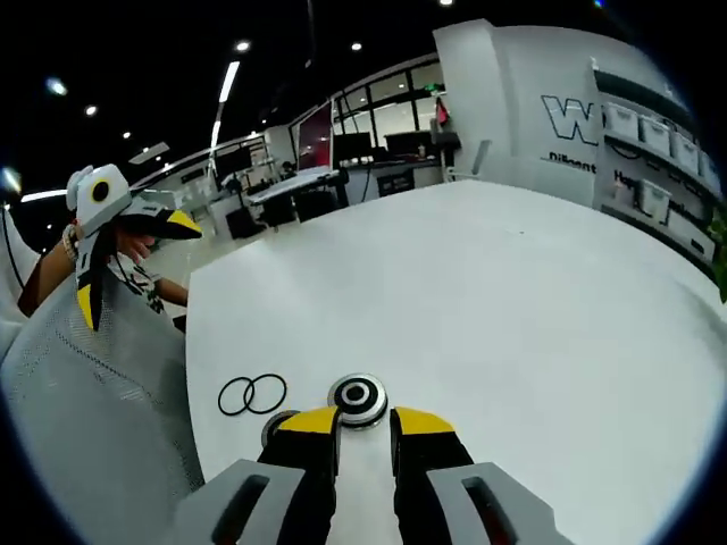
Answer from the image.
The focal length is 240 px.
Please report the distance between the lens and point x=317, y=321. I need it in m.
0.26 m
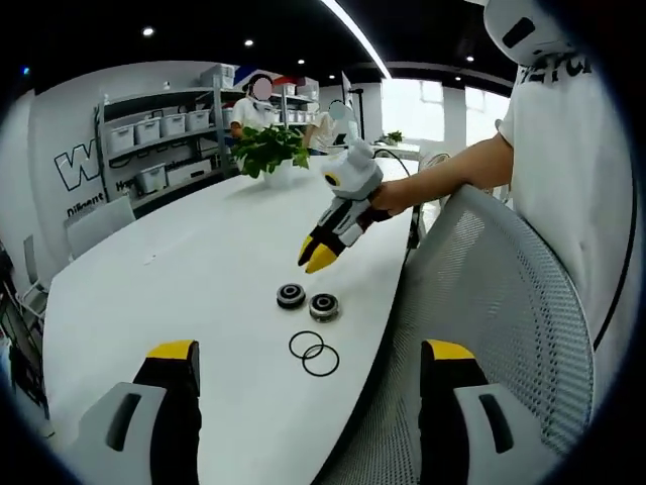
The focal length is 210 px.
Please report the distance between the lens and point x=332, y=236. I need it in m.
0.30 m
